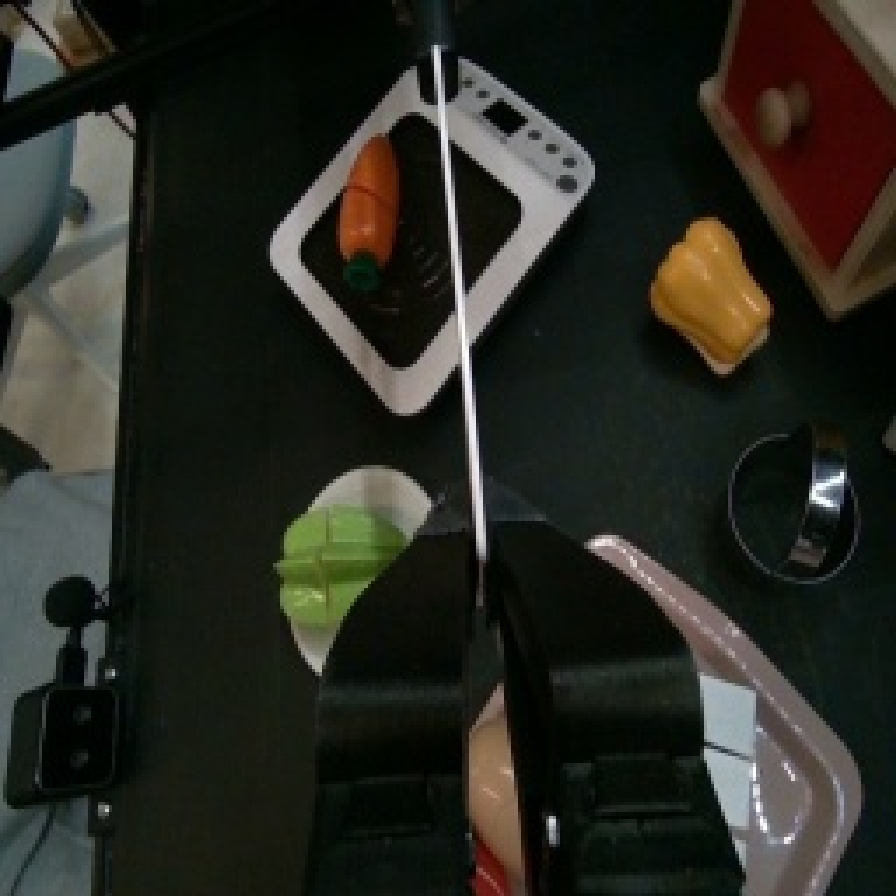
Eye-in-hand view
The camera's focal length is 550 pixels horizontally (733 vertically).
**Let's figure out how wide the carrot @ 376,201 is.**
4.1 centimetres.

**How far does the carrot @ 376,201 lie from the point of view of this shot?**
40.3 centimetres.

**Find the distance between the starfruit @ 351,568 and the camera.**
31.4 centimetres.

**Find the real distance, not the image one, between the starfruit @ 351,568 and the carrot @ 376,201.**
20.7 centimetres.

